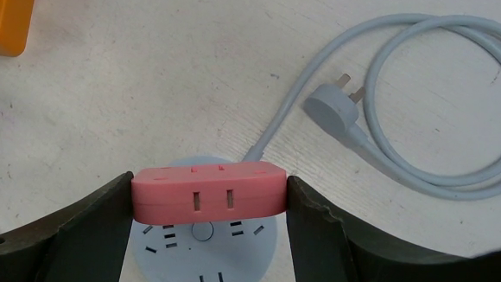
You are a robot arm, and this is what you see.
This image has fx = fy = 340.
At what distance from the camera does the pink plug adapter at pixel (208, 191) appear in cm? 12.9 cm.
